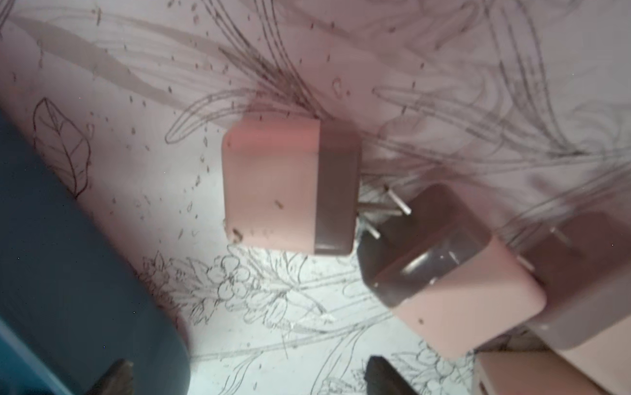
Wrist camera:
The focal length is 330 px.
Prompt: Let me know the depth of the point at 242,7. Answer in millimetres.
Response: 110 millimetres

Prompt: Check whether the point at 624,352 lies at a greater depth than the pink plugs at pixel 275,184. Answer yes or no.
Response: yes

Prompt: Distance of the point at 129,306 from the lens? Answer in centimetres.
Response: 13.3 centimetres

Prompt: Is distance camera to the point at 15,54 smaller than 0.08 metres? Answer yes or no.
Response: no

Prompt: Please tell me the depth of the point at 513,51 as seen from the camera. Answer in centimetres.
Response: 11.9 centimetres

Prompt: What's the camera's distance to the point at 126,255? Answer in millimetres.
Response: 146 millimetres

